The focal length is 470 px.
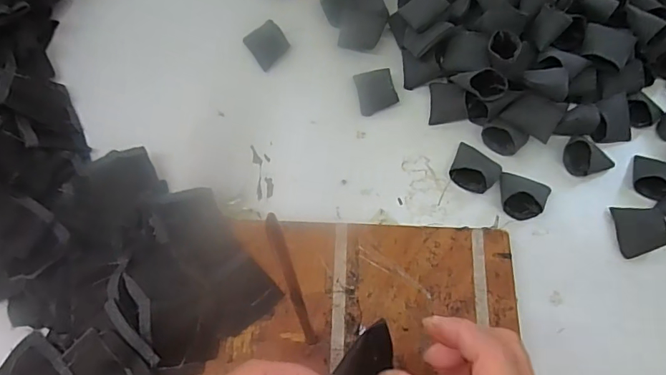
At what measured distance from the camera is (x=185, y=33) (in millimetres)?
471

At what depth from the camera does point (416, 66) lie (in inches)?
17.02

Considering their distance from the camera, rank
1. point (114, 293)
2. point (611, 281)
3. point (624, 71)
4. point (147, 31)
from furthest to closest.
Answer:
point (147, 31), point (624, 71), point (611, 281), point (114, 293)

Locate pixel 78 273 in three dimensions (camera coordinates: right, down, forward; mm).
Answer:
(-180, 61, 348)

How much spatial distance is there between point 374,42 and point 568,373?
0.328 m

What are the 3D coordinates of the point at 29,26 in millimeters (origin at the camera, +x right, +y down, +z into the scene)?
(-267, -143, 431)

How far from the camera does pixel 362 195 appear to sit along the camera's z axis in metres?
0.401

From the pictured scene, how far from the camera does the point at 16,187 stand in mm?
374

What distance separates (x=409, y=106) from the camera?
0.433 m

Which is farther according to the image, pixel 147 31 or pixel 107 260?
pixel 147 31

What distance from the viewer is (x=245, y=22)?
47.1 centimetres

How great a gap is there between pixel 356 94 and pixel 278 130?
0.265 feet

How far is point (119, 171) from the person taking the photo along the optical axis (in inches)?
14.95

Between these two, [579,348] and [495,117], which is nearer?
[579,348]

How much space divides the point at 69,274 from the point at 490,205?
0.325m

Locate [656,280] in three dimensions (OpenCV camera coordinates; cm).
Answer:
(26.4, 7.5, 37.2)

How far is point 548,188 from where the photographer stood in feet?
1.302

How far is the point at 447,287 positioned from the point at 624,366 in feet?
0.473

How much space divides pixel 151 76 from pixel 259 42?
0.105 m

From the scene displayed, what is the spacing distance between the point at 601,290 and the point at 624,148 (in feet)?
0.459

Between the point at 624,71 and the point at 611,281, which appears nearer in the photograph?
the point at 611,281

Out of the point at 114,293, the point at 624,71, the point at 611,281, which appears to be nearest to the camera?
the point at 114,293

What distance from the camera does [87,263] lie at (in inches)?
13.77
